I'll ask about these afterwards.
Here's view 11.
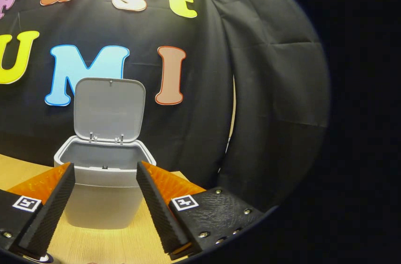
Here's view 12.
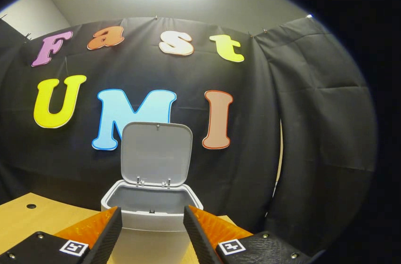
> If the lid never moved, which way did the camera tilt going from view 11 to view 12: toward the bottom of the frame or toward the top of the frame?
Toward the top of the frame.
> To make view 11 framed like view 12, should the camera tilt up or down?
Up.
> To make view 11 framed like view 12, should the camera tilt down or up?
Up.
